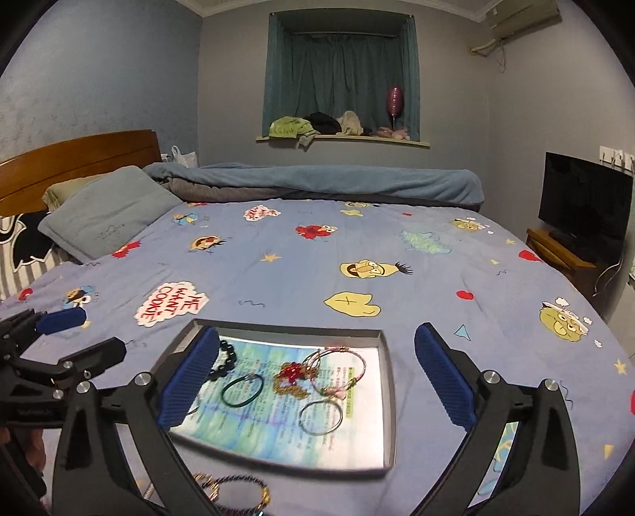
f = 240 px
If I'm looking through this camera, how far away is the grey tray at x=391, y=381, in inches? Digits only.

9.4

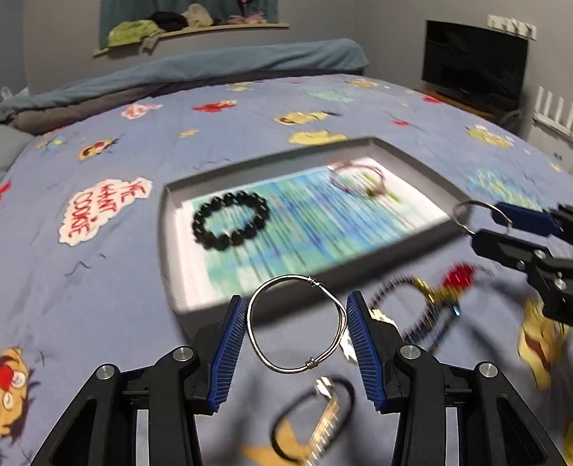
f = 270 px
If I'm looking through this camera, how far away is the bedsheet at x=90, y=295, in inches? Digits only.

8.1

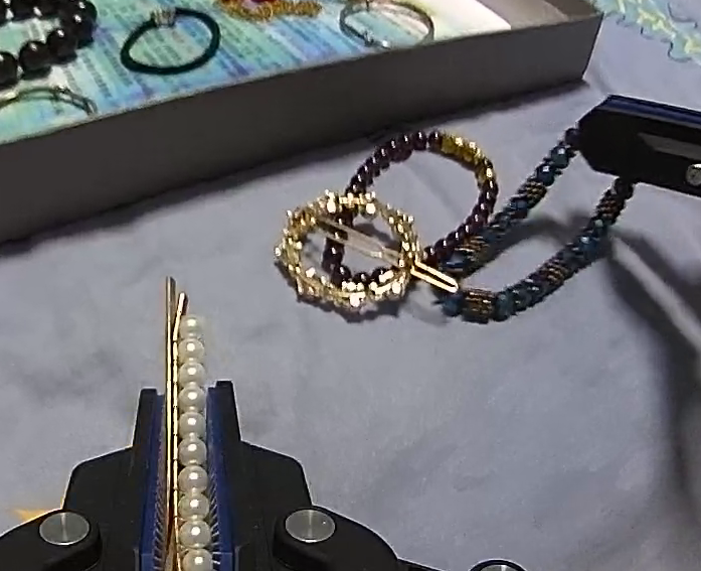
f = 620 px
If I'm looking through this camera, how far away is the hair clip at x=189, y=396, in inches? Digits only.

4.7

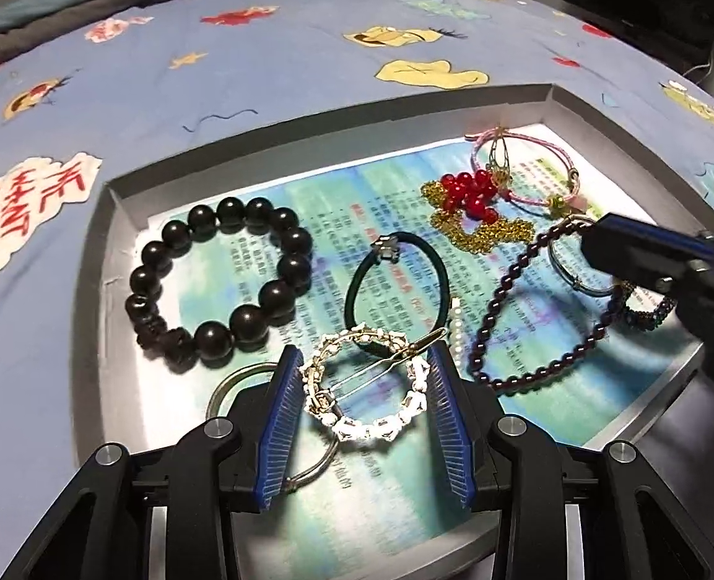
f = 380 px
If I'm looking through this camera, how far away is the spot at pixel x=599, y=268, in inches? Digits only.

4.8

